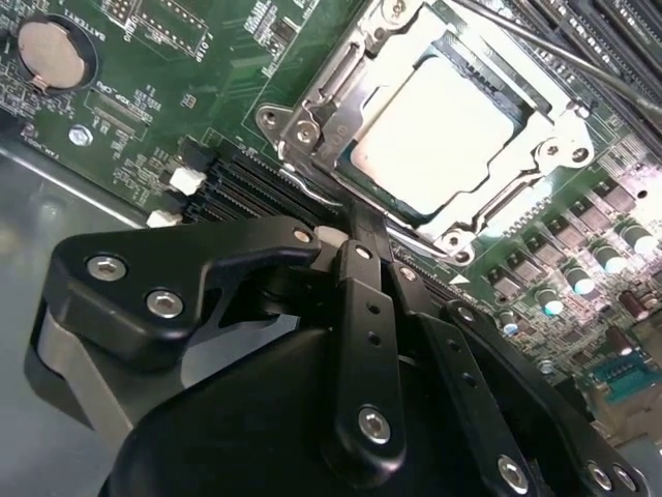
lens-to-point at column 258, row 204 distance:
15.9 cm
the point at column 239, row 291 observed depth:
10.8 cm
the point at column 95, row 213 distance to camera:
15.5 cm
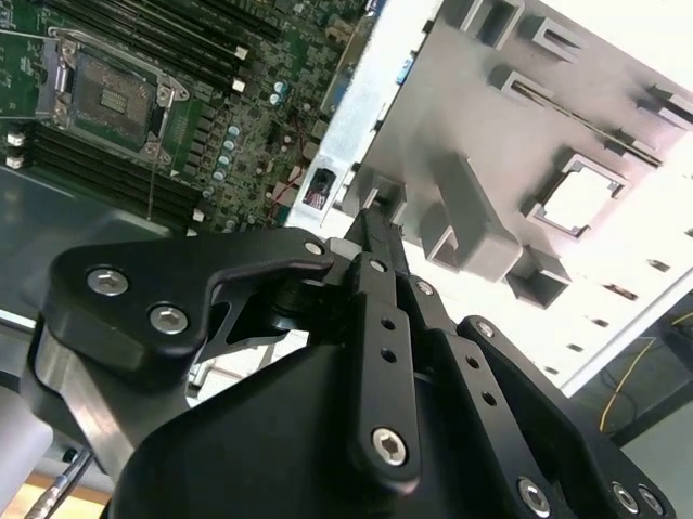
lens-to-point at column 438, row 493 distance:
6.7 cm
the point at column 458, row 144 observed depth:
34.7 cm
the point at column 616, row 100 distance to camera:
32.3 cm
